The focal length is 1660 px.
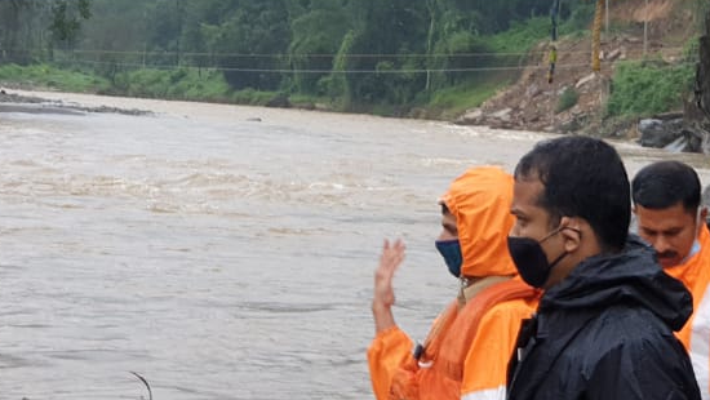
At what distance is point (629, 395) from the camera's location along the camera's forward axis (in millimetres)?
2789

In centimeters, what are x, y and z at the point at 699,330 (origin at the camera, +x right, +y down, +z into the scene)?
(93, 36, 446)

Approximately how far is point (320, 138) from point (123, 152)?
12.5 m

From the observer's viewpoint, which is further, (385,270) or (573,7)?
(573,7)

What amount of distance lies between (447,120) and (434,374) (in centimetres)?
6681

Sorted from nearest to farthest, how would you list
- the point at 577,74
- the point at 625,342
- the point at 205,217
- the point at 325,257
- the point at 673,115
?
the point at 625,342 < the point at 325,257 < the point at 205,217 < the point at 673,115 < the point at 577,74

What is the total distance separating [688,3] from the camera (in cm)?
6566

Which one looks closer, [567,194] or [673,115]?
[567,194]

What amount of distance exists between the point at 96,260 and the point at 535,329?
16.1 metres

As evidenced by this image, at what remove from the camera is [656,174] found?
476cm

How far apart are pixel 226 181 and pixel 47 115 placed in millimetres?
23302

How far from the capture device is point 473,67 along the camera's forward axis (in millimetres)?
74304

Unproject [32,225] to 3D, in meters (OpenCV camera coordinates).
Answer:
(-4.12, 0.31, 21.74)

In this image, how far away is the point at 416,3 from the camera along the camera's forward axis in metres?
78.0

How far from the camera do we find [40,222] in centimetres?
2208

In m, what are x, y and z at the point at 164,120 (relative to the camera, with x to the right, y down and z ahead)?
(-6.18, -2.60, 54.69)

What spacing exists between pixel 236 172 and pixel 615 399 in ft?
94.3

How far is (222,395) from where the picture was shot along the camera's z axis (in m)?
11.8

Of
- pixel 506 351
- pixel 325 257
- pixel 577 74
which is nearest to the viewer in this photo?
pixel 506 351

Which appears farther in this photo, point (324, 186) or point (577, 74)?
point (577, 74)

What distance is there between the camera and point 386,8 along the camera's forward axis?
77.7 meters

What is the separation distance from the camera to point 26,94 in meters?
75.4

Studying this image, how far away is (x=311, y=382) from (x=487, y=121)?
54.2 m
